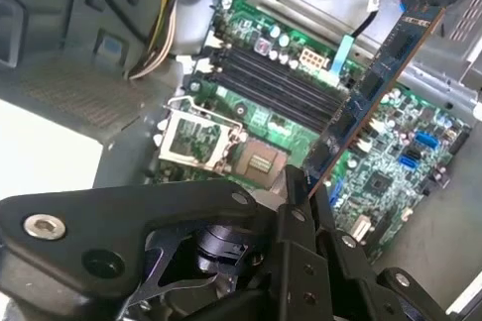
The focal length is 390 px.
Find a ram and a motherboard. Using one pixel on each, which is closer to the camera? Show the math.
Ram: pixel (379, 76), depth ≈ 14.0 cm
Motherboard: pixel (398, 163), depth ≈ 37.0 cm
Comparison: 14.0 < 37.0
Closer to the camera: ram
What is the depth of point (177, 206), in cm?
9.7
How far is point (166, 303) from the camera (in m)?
0.30
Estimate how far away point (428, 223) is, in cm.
36.4
